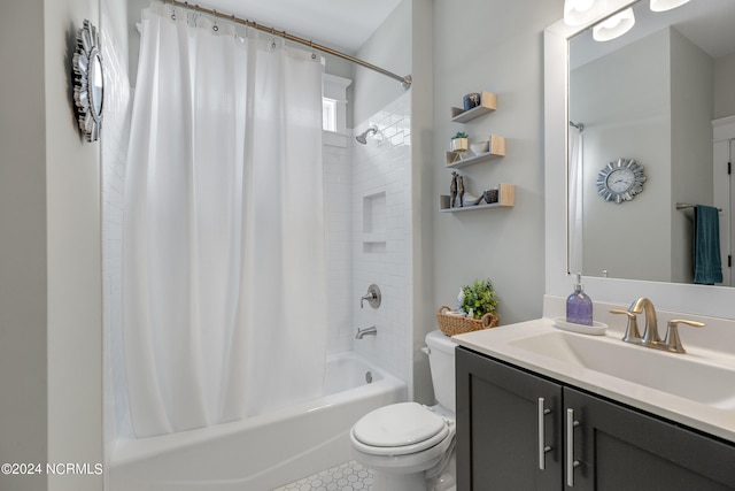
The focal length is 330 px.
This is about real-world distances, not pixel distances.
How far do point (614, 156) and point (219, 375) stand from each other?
197 centimetres

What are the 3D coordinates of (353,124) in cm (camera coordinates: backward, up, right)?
(-276, 101, -12)

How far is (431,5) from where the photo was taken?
2066mm

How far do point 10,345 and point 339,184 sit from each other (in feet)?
7.27

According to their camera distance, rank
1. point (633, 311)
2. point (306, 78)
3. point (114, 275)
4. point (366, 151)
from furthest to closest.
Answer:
point (366, 151) → point (306, 78) → point (114, 275) → point (633, 311)

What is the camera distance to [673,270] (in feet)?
3.42

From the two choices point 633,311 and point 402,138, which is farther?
point 402,138

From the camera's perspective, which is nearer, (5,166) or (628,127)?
(5,166)

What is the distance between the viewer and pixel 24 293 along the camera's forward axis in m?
0.72

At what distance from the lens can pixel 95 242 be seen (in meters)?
1.21

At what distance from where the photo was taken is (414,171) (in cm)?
204

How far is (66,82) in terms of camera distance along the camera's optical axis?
2.82ft

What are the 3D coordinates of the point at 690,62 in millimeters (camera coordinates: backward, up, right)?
(-1009, 561, 993)

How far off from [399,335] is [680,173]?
62.6 inches

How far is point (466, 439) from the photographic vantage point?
1.04 meters

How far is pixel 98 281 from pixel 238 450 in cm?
99

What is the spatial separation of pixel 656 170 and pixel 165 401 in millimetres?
2183

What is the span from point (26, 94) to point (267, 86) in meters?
1.23

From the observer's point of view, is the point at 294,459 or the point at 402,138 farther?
the point at 402,138

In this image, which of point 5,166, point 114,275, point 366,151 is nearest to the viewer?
point 5,166

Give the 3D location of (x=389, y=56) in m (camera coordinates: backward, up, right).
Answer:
(-2.25, 1.29, 0.15)

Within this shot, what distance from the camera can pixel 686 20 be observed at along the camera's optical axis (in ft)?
3.39

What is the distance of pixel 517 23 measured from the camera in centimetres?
152
